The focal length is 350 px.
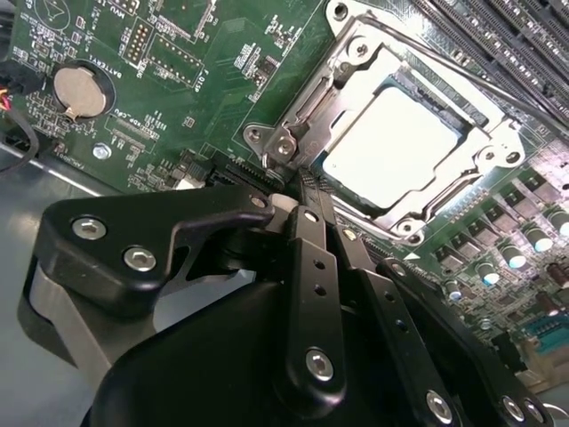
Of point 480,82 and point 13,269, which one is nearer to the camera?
point 480,82

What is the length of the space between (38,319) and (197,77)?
0.098 meters

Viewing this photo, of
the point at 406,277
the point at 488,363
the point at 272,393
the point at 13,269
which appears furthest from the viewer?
the point at 13,269

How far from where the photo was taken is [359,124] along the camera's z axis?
135 mm

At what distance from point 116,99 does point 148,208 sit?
0.083 metres

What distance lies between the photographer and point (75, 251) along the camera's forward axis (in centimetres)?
6.6

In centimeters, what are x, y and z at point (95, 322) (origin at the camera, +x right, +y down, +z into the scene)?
(-3.6, 2.1, 6.7)

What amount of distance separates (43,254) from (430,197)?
0.467ft

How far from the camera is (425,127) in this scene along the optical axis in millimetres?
135

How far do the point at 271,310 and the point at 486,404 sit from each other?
0.168 feet

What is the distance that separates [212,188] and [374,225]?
0.306ft

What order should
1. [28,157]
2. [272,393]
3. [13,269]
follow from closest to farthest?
[272,393] < [28,157] < [13,269]

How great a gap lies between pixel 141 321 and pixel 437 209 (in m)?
0.135

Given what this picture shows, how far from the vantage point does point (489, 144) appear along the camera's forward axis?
0.140m

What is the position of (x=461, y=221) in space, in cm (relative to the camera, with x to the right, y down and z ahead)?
(8.6, 0.5, 16.8)

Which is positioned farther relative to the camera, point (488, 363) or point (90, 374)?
point (488, 363)

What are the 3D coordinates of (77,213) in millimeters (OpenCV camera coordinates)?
(-43, 0, 74)

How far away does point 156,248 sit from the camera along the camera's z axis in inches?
2.96

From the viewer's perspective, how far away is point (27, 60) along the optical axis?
5.36 inches

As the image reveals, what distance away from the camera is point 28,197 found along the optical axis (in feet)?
0.484

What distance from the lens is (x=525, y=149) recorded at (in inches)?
5.73

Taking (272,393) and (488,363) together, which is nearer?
(272,393)

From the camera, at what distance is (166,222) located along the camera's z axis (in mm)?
83
